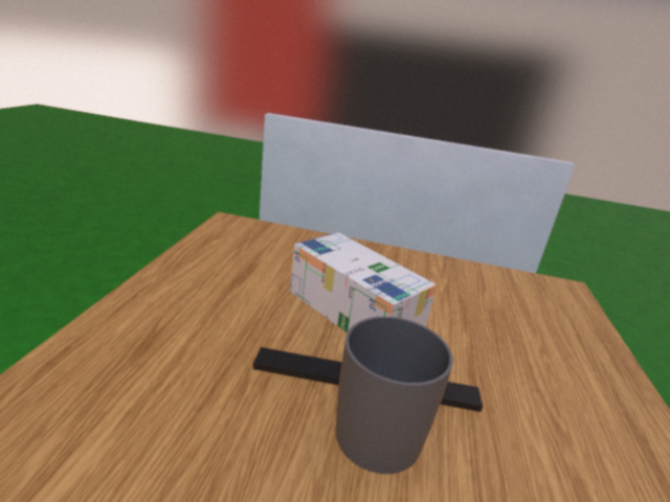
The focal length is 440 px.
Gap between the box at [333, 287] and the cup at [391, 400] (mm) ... 53
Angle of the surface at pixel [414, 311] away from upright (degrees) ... 0
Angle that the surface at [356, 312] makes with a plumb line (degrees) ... 0
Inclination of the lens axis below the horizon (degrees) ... 25
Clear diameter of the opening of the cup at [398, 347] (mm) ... 65
